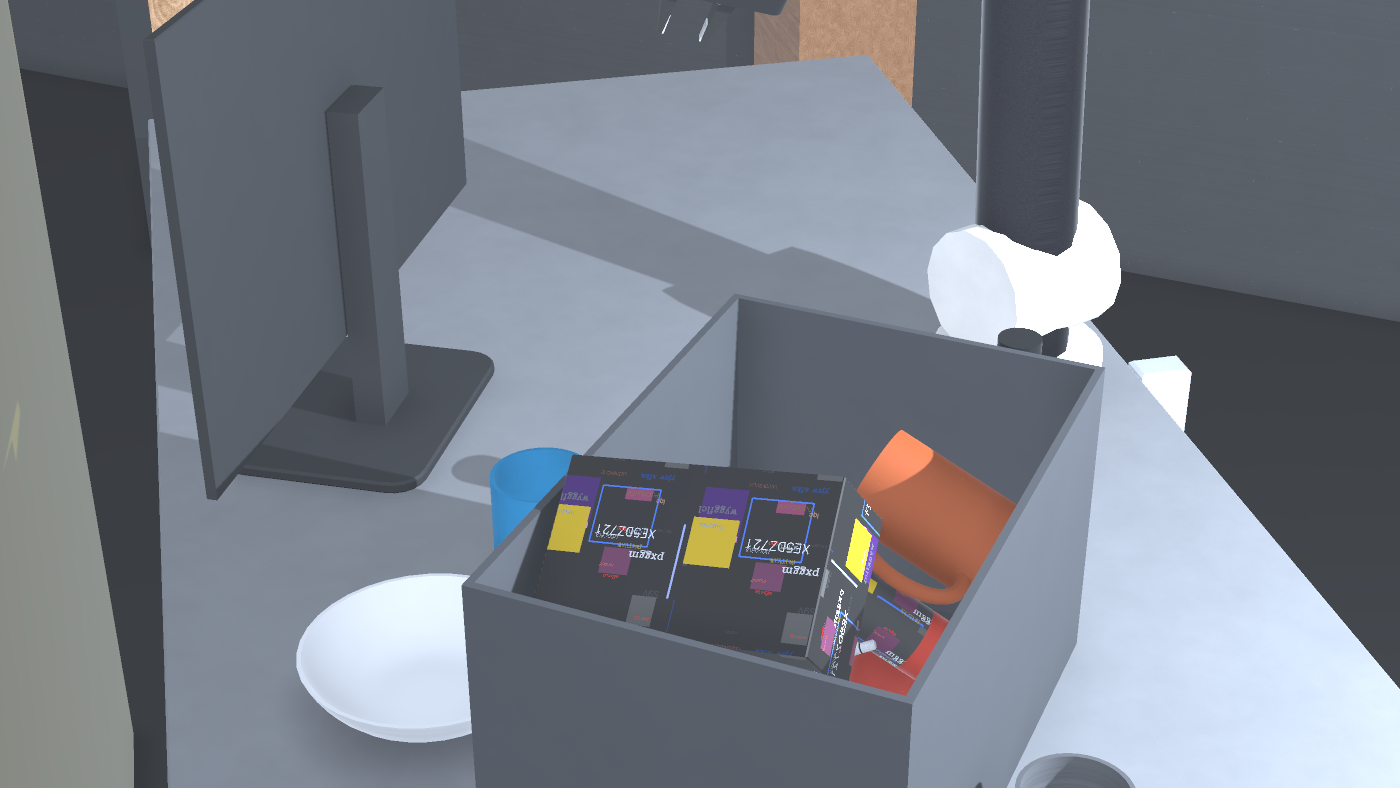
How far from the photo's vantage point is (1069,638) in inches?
57.53

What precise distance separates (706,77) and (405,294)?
0.599 metres

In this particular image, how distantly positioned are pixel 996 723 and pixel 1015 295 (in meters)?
0.499

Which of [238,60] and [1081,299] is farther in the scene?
[1081,299]

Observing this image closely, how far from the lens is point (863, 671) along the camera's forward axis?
1.372 metres

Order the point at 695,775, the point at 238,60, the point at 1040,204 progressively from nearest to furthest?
the point at 695,775 < the point at 238,60 < the point at 1040,204

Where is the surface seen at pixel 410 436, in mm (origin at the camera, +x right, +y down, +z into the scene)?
(-232, 34, 1718)

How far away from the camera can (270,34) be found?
1492 mm

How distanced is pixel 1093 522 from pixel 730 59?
2460 millimetres

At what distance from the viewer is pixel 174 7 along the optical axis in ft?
10.282

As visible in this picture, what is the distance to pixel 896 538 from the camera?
1359mm

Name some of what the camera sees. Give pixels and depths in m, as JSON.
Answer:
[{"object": "mug", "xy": [932, 518], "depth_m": 1.345}, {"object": "monitor", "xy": [311, 232], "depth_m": 1.604}]

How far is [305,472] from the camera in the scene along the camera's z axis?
5.483 ft

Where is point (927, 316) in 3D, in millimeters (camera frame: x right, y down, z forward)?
(203, -69, 1914)

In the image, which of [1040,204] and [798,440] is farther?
[1040,204]

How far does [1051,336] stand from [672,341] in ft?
1.093

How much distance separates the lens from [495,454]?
171.2 centimetres

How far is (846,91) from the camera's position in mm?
2377
